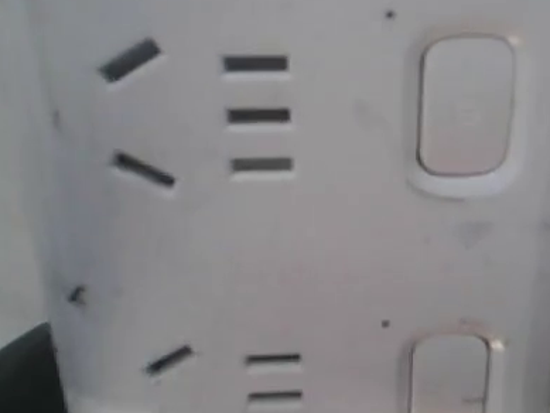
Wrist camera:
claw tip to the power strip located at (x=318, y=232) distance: 4.2 centimetres
